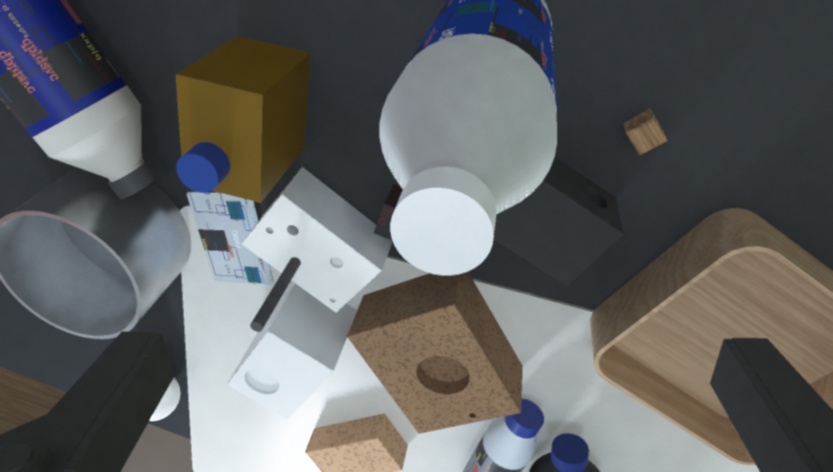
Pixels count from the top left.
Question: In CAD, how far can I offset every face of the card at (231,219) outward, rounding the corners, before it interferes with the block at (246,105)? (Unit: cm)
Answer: 4.7 cm

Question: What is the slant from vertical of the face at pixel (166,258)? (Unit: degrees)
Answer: 0 deg

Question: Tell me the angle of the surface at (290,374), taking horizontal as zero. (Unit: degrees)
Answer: 0 deg

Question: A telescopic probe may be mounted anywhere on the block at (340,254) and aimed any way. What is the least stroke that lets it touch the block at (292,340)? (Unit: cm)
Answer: 2.3 cm

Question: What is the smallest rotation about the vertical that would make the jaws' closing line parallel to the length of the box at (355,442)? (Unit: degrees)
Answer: 27 deg

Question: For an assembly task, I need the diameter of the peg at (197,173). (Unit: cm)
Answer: 2.4 cm

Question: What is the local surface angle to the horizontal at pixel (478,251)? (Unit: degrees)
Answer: 0 deg

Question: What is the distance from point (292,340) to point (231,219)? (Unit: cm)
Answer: 10.8 cm

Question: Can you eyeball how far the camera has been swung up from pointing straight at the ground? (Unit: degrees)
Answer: 35 deg

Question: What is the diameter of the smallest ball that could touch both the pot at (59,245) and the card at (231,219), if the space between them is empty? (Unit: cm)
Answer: 0.9 cm

